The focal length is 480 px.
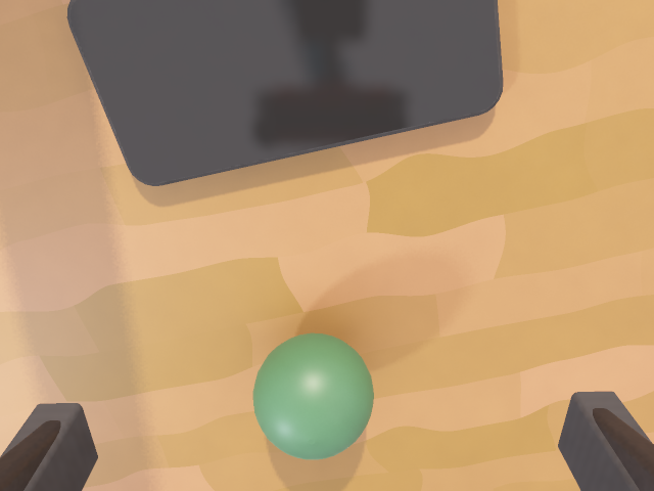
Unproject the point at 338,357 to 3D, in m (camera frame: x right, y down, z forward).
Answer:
(0.005, 0.050, 0.214)

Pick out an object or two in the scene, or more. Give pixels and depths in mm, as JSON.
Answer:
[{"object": "phone", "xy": [280, 75], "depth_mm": 189}, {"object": "ball", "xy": [313, 396], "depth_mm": 202}]

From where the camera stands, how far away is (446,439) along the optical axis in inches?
11.03

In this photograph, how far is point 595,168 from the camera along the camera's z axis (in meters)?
0.21

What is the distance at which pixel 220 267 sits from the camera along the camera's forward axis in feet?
0.77

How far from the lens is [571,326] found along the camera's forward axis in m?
0.25

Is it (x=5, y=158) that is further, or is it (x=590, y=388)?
(x=590, y=388)

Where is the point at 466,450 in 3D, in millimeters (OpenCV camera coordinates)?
(82, 121, 284)

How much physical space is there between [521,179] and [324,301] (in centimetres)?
10.8

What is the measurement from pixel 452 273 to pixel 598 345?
0.302ft

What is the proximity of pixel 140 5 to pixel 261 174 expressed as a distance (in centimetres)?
7.7

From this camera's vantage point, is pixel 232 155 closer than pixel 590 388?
Yes

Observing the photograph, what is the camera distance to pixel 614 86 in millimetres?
197

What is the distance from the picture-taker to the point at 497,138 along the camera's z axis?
0.677 feet

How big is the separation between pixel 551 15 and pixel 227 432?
0.852 feet

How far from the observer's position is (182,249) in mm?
230

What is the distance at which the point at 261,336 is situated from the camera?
0.25m
